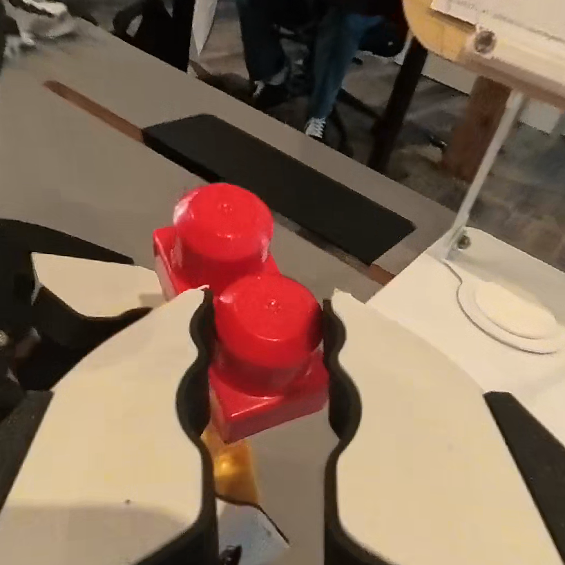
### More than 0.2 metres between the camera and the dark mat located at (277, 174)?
yes

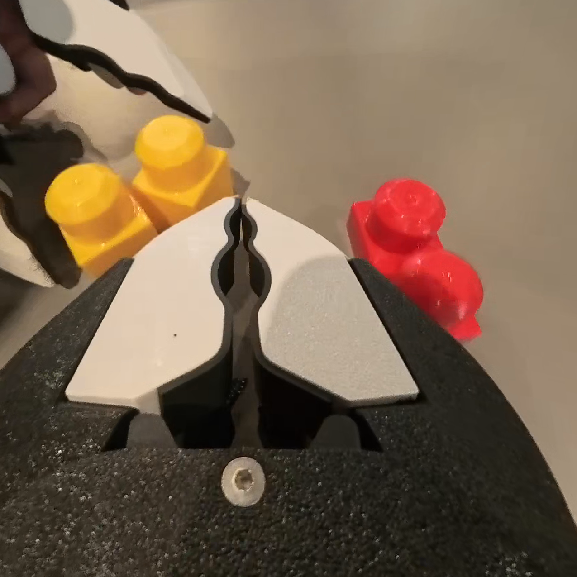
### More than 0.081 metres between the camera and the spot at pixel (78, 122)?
yes

